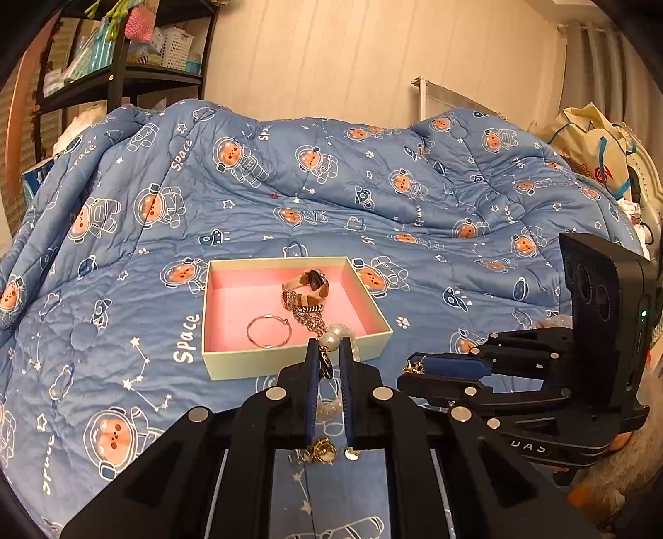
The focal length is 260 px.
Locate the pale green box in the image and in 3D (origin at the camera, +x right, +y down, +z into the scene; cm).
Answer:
(259, 362), at (-6.8, 7.9, 22.7)

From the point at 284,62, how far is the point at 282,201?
1025 mm

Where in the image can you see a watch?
[311,286]

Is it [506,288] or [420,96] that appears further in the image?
[420,96]

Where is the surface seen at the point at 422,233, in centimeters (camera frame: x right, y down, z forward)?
(23.5, -11.8, 61.2)

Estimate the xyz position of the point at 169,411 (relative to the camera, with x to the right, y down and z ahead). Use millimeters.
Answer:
(-153, 125, 182)

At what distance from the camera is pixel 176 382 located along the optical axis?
0.689ft

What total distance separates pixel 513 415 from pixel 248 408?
0.408 feet

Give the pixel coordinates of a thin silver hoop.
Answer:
[268, 331]

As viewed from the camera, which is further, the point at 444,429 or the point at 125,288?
the point at 125,288

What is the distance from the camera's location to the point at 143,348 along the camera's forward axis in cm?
22.5

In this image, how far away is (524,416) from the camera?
0.282 feet

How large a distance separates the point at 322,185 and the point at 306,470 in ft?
1.743

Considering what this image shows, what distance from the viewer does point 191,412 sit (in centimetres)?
6.4

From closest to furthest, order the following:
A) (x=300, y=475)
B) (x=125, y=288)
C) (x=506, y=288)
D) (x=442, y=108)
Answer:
(x=300, y=475)
(x=125, y=288)
(x=506, y=288)
(x=442, y=108)

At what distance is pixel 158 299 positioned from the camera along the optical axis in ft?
0.940

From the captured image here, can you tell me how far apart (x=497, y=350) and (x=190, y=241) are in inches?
18.25

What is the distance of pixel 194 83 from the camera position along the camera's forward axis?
0.844 meters

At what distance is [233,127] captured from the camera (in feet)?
1.448

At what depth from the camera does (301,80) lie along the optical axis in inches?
39.93
